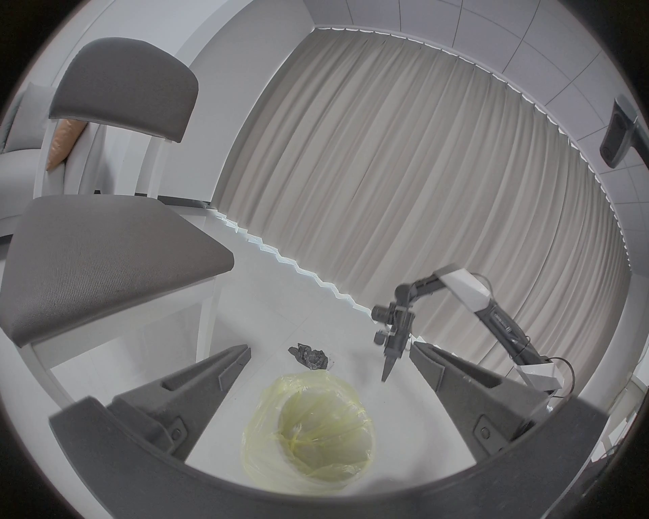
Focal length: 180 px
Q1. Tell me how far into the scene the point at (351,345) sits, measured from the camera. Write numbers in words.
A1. Ninety-five centimetres.

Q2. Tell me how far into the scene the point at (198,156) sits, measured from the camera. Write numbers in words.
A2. One hundred thirty-eight centimetres.

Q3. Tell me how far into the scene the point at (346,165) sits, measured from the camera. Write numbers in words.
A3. One hundred thirty-nine centimetres.

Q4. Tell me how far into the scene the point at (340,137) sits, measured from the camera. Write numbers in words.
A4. One hundred thirty-four centimetres.

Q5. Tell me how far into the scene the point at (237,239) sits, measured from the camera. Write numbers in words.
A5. One hundred fifty-five centimetres.

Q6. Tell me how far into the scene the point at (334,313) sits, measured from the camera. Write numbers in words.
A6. One hundred twenty centimetres.

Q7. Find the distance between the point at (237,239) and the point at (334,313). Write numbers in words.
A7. One hundred twelve centimetres.

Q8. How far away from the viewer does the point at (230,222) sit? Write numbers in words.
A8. One hundred seventy-nine centimetres.

